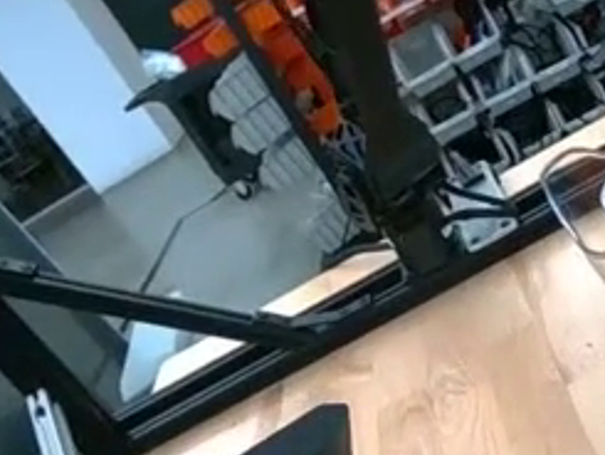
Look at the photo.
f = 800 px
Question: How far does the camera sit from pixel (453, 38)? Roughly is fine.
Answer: 7 feet

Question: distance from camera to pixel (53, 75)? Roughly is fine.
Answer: 18 feet

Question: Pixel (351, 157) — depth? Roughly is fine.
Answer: 2 feet

